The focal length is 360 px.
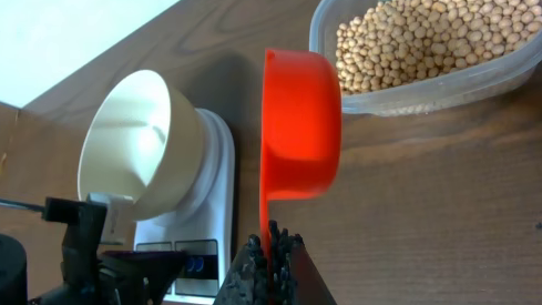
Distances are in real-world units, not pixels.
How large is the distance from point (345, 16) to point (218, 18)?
0.857 feet

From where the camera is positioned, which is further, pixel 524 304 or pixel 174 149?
pixel 174 149

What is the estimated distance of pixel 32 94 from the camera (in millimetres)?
903

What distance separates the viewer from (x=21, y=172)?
0.83 m

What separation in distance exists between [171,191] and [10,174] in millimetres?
775

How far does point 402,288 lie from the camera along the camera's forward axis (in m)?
0.27

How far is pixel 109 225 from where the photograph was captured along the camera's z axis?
0.966 feet

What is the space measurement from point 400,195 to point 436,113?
71mm

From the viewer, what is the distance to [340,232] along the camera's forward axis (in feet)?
1.01

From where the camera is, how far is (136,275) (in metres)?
0.30

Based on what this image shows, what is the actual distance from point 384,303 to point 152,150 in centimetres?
30.1

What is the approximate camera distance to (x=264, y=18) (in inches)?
17.61

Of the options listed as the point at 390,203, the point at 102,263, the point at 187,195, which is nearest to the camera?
the point at 390,203

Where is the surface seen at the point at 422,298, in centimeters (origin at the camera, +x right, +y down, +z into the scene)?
(10.6, 10.2, 25.6)

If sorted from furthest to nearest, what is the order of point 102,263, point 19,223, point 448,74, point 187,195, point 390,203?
point 19,223
point 187,195
point 102,263
point 390,203
point 448,74

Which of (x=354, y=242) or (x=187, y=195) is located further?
(x=187, y=195)

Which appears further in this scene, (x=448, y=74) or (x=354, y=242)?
(x=354, y=242)

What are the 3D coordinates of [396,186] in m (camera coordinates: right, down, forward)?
(0.099, 0.027, 0.289)

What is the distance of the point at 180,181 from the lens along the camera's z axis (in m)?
0.35

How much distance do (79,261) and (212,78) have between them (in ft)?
0.91

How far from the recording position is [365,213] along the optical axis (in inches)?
11.75

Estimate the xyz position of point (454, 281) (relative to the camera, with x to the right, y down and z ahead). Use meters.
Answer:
(0.124, 0.087, 0.247)

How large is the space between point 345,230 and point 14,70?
0.85 metres
